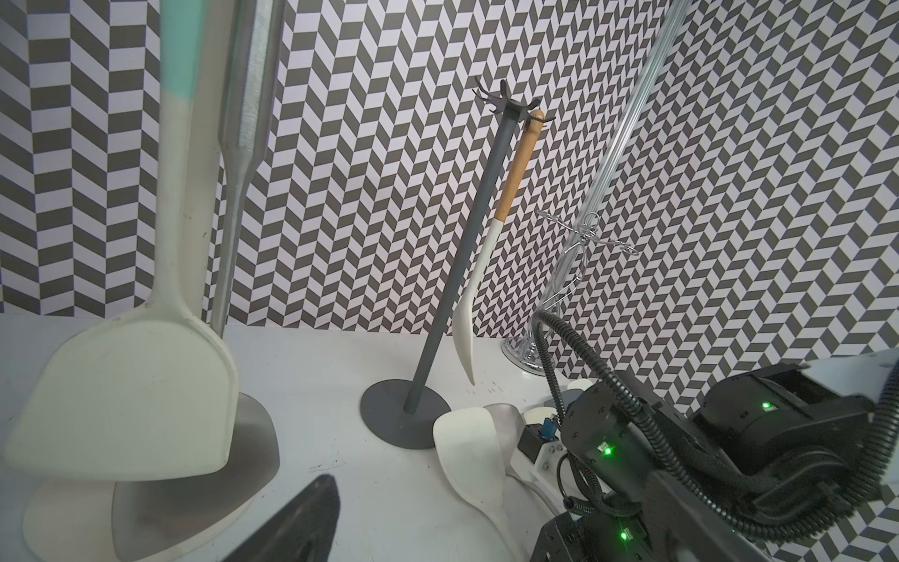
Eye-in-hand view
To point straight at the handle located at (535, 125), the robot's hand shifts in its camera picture up.
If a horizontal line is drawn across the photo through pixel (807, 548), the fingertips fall above it.
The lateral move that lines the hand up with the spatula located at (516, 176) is 5 cm to the right.
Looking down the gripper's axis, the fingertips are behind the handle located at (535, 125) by 35 cm.
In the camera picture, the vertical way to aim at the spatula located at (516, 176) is up.
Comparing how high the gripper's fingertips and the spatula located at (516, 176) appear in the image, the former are lower.
